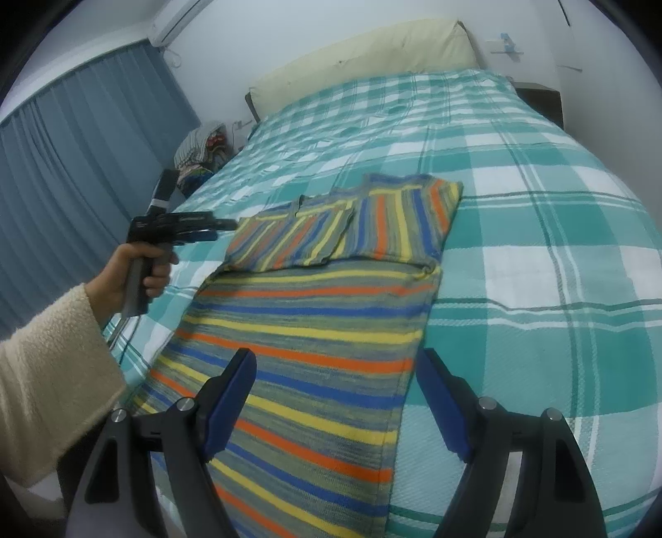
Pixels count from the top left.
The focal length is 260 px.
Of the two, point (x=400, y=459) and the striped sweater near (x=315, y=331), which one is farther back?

the striped sweater near (x=315, y=331)

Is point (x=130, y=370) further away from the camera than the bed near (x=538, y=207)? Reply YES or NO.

YES

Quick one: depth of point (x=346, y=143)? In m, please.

approximately 0.714 m

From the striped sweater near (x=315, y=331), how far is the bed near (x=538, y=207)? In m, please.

approximately 0.300 m

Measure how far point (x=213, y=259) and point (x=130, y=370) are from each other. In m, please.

approximately 0.286 m

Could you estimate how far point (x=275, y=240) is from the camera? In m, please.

approximately 0.411 m

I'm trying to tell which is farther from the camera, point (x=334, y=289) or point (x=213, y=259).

point (x=213, y=259)

